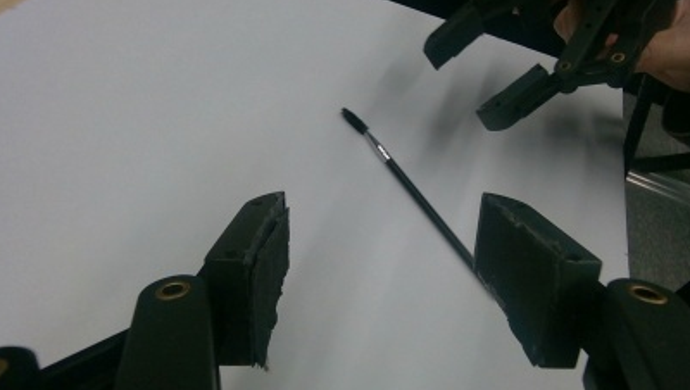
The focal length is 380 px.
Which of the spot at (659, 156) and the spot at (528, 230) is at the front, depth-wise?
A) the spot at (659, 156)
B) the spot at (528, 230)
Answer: B
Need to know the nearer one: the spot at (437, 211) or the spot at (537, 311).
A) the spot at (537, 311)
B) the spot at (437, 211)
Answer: A
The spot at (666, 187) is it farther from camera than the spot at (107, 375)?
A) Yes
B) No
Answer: A
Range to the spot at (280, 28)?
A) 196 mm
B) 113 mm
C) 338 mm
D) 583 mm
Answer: C
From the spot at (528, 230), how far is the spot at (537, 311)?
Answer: 17 mm
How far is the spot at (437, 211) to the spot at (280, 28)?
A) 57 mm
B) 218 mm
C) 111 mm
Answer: B
